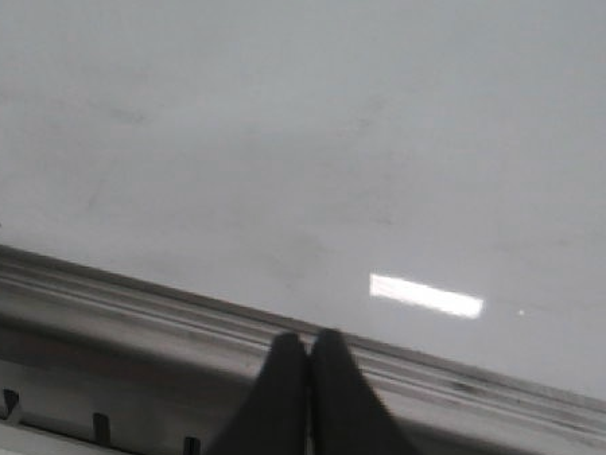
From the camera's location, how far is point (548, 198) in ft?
0.578

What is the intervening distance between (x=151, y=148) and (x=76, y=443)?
0.183 metres

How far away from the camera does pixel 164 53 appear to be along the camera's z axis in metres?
0.182

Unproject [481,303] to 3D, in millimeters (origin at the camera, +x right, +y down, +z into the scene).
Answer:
(48, 20, 177)

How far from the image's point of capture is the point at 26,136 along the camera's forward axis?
184 mm

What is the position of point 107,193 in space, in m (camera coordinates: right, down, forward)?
(-0.054, -0.010, 0.183)

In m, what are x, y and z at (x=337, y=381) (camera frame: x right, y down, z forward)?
(0.005, 0.022, 0.094)

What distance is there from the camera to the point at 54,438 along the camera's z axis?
30.5 cm

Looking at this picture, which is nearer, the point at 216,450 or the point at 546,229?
the point at 216,450

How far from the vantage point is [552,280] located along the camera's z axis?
17.6cm

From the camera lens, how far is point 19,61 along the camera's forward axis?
0.184 metres

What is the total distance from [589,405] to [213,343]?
101 mm

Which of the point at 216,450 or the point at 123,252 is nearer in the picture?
the point at 216,450

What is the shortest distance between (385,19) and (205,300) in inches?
3.60

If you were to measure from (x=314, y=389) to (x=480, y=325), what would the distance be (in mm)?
97

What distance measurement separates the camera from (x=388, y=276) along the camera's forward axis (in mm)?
179

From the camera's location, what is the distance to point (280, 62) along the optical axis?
0.592 feet

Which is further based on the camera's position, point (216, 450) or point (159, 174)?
point (159, 174)

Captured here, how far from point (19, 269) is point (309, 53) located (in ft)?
0.324

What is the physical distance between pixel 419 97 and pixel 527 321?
66 millimetres

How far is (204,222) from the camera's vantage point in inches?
7.14
